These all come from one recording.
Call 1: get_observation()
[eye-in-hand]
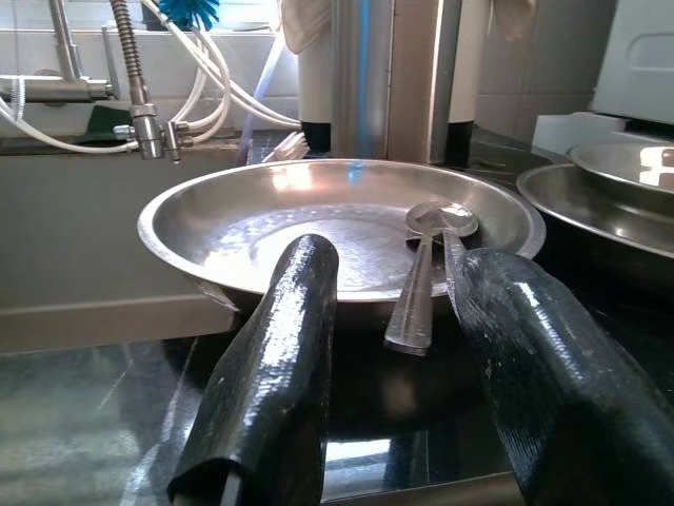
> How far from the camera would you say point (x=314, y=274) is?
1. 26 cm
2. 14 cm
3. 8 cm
3. 8 cm
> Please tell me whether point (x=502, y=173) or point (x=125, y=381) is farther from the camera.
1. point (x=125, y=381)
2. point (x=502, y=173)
2. point (x=502, y=173)
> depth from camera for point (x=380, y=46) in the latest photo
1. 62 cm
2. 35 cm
2. 35 cm
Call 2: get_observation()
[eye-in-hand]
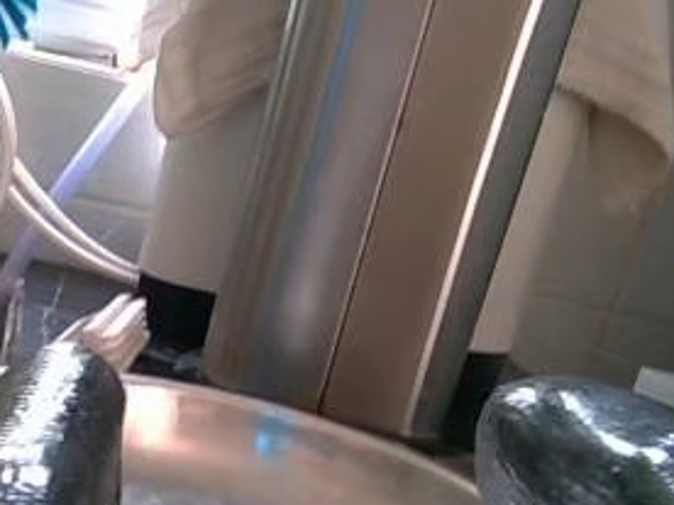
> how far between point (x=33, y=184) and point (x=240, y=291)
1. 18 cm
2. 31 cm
1. 18 cm
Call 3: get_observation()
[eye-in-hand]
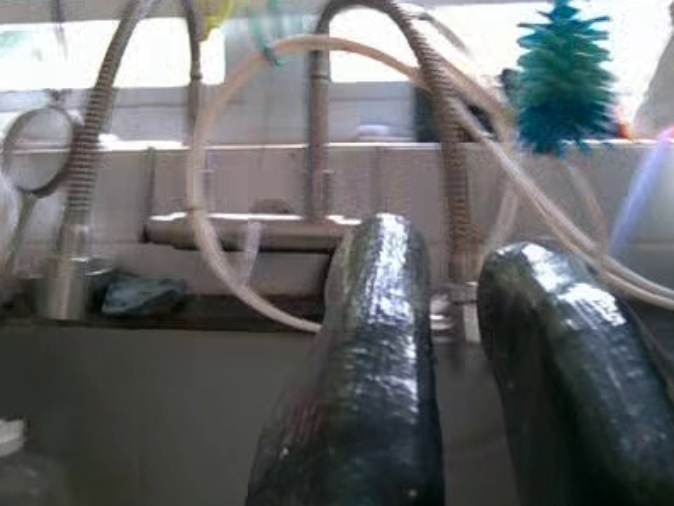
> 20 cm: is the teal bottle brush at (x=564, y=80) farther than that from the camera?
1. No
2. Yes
2. Yes
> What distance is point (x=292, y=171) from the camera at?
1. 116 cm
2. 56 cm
2. 56 cm
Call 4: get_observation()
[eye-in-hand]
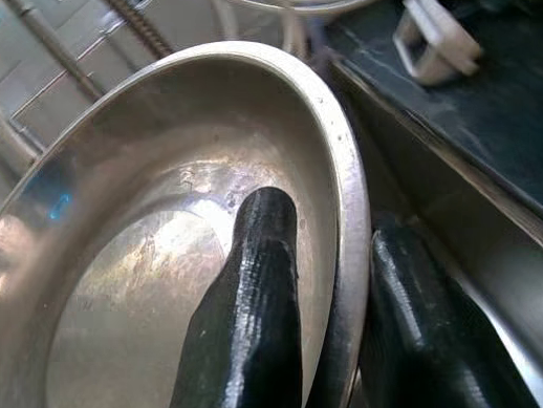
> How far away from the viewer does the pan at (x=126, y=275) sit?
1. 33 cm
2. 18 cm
2. 18 cm
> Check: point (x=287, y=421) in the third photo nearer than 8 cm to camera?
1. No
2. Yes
2. Yes
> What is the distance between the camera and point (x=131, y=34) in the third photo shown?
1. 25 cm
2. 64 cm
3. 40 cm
3. 40 cm
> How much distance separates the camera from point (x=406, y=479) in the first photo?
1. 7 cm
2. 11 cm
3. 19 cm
2. 11 cm
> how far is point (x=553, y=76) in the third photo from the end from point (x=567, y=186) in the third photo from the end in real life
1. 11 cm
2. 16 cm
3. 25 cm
2. 16 cm
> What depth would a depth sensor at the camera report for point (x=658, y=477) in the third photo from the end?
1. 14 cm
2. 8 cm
2. 8 cm
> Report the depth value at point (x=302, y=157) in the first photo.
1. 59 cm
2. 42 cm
2. 42 cm
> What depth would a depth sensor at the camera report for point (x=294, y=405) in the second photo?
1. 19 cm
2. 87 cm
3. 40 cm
3. 40 cm
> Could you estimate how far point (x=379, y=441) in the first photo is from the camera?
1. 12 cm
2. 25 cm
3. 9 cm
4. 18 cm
1. 12 cm
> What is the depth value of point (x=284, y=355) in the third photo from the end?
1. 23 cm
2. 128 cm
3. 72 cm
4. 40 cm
4. 40 cm
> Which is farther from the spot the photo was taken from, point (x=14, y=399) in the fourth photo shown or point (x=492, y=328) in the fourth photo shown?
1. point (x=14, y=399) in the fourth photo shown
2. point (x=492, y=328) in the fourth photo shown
1. point (x=14, y=399) in the fourth photo shown
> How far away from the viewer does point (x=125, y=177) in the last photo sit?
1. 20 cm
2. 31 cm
1. 20 cm
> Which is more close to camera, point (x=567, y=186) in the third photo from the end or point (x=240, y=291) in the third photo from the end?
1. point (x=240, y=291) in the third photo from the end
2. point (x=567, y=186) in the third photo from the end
1. point (x=240, y=291) in the third photo from the end
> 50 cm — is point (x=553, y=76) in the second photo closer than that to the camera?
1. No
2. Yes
2. Yes
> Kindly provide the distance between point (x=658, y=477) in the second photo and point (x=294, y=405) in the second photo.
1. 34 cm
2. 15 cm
1. 34 cm
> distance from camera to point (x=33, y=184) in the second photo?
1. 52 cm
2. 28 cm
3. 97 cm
1. 52 cm
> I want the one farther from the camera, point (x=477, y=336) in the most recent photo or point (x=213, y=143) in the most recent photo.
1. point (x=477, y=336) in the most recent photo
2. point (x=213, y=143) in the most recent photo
2. point (x=213, y=143) in the most recent photo
